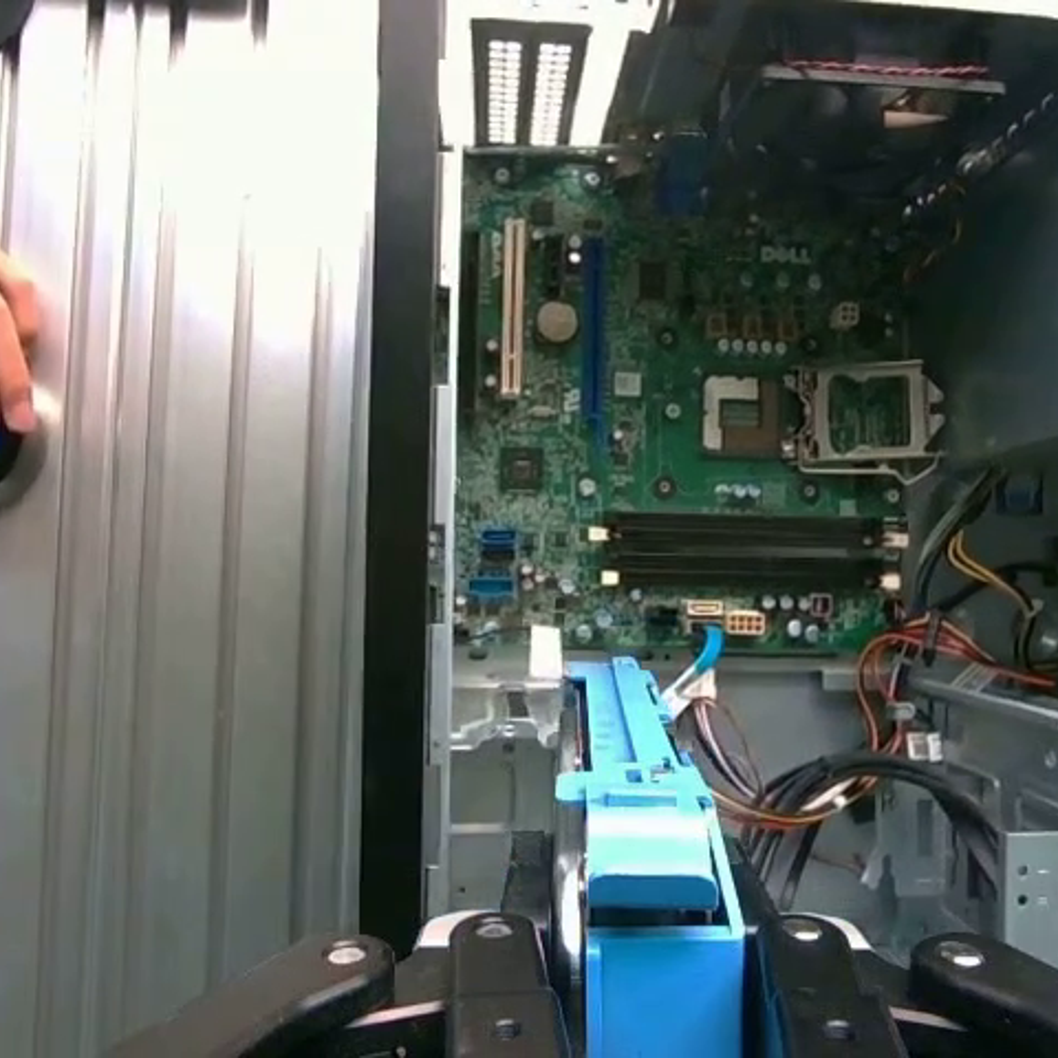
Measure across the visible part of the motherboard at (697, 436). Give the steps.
Actual span ≈ 22.1 cm
Edges: (689, 643), (706, 205)
Span in pixels = √((706 - 689)² + (643 - 205)²) = 438 px
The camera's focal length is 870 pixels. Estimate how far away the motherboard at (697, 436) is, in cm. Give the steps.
Distance = focal length · actual span / span in pixels = 870 · 22.1 / 438 = 43.9 cm
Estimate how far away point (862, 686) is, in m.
0.432
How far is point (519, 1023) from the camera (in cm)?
8.9
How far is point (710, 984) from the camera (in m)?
0.111
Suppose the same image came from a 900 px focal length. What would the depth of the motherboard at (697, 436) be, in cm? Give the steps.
Distance = focal length · actual span / span in pixels = 900 · 22.1 / 438 = 45.4 cm
